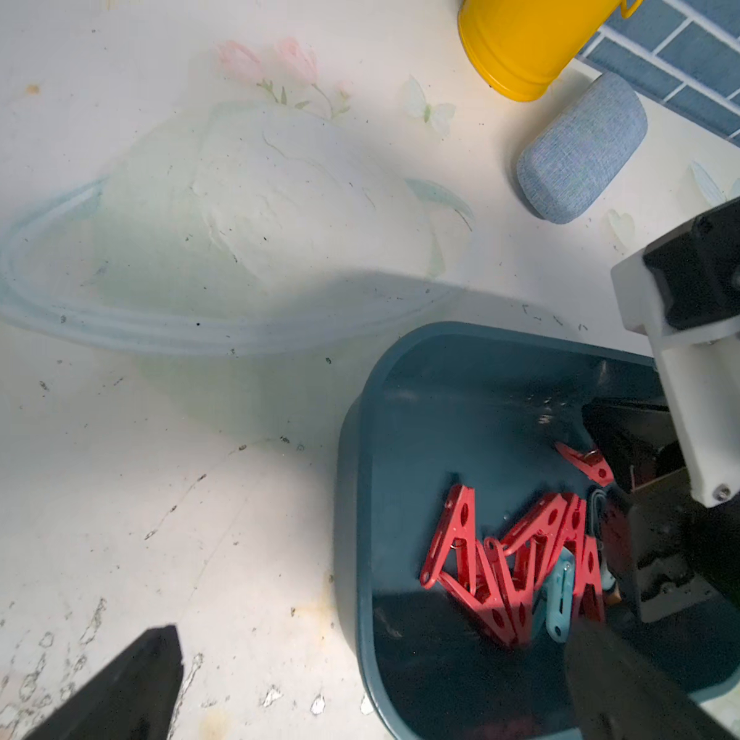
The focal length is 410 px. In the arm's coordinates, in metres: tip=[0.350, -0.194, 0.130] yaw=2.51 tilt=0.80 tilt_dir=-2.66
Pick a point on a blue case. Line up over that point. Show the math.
Blue case: pixel (572, 160)
Spot straight below the gripper: (270, 560)
Gap right in the image: about 0.190 m
Gap up in the image: about 0.245 m
Image right, in the arm's axes = (cos(yaw), sin(yaw)) = (cos(2.51), sin(2.51)) = (-0.807, 0.590)
Image up, in the arm's axes = (-sin(yaw), cos(yaw)) = (-0.590, -0.807)
Move = gap right * image right + gap up * image up = 0.190 * (-0.807, 0.590) + 0.245 * (-0.590, -0.807) = (-0.298, -0.086) m
New position = tip + move = (0.350, -0.194) + (-0.298, -0.086) = (0.052, -0.280) m
Distance to move = sqrt((-0.298)^2 + (-0.086)^2) = 0.310 m
Lined up to begin with (within 0.02 m)? 0.310 >= 0.02, so no
